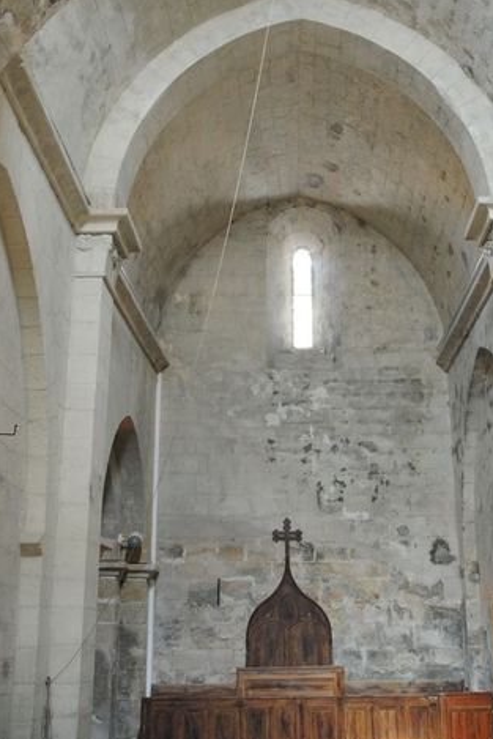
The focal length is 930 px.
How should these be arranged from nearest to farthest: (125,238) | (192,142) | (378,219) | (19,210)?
(19,210), (125,238), (192,142), (378,219)

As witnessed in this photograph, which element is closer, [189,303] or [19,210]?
[19,210]

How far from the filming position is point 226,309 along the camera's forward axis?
1435cm

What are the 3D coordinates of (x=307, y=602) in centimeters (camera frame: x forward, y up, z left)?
(1308, -321, -86)

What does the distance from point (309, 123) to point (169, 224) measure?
2.32 metres

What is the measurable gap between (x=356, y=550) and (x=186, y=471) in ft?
8.78

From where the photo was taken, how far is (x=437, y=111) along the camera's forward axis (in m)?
9.91

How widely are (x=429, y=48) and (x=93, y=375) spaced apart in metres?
4.90

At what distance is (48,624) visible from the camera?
819 cm

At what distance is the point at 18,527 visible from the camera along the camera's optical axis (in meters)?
7.91

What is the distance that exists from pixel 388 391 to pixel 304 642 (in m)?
3.74

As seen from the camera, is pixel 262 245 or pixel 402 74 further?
pixel 262 245

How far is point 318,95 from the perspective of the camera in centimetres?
1164

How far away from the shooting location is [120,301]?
10375mm

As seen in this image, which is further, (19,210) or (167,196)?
(167,196)

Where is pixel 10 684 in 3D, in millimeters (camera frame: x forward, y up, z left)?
(7707, -2510, 1883)

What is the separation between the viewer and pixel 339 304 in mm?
14300

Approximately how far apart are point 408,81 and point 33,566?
6280 millimetres

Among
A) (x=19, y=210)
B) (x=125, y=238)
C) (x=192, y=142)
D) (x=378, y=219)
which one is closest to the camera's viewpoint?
(x=19, y=210)

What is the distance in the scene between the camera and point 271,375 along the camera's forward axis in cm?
1402

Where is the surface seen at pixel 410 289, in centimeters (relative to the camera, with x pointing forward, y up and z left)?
(1428, 124, -253)

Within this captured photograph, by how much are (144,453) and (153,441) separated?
77 cm

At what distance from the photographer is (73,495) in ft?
28.2
